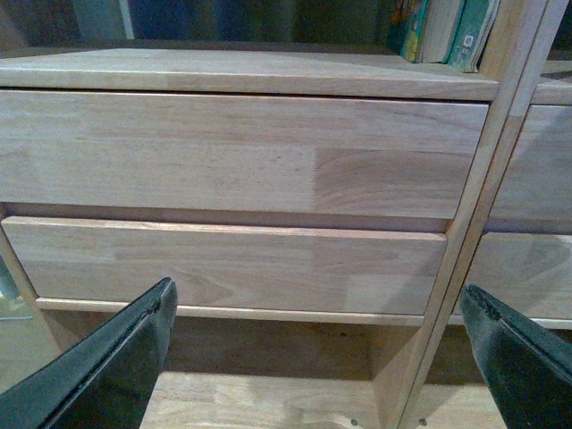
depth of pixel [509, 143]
approximately 36 centimeters
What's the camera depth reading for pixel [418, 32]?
approximately 40 centimeters
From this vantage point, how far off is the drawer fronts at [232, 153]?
approximately 38 centimeters
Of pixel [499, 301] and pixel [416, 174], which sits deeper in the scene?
pixel [416, 174]
